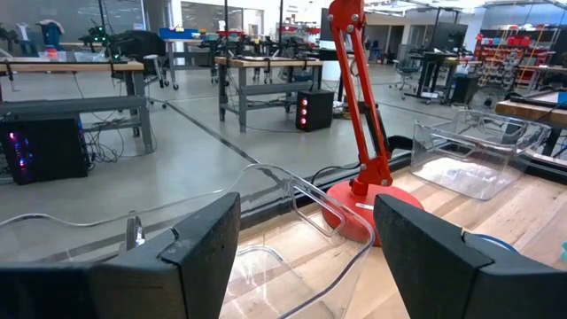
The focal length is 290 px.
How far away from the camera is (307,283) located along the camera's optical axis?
30.8 centimetres

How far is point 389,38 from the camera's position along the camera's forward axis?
4.691 meters

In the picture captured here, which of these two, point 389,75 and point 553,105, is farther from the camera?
point 389,75

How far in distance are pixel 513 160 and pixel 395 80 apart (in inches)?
180.16

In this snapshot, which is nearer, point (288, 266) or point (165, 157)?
point (288, 266)

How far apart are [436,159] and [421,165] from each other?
1.15 inches

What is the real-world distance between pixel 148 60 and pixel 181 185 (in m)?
1.336

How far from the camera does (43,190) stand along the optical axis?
7.061 feet

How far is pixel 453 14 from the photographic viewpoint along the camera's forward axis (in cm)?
431.1

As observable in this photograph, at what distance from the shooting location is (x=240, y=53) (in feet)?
10.908

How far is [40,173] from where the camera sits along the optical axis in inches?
88.34

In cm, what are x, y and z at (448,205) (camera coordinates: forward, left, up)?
(47.2, -27.1, -7.1)

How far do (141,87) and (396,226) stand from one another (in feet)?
8.966

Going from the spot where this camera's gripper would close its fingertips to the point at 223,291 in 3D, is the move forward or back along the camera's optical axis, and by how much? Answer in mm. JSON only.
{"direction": "back", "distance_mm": 21}

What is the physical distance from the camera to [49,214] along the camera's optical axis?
1875 mm

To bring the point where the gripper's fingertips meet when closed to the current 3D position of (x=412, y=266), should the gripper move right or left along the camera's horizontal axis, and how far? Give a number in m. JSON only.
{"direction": "right", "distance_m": 0.027}

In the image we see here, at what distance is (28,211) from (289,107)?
3.128 meters

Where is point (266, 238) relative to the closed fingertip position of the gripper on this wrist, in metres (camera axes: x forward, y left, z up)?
(0.265, 0.035, -0.081)

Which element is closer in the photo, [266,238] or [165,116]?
[266,238]

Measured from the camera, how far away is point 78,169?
7.697 feet

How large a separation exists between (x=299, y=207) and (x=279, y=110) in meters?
4.061

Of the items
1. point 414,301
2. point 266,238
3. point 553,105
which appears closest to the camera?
point 414,301

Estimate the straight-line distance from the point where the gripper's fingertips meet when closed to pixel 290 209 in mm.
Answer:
326

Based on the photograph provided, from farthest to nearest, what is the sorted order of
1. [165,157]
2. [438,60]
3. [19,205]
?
[438,60], [165,157], [19,205]

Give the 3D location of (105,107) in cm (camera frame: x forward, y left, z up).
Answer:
(237.5, 149.6, 45.5)

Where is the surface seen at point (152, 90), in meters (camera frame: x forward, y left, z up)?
(4.589, 2.127, 1.147)

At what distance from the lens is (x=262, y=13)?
4.564m
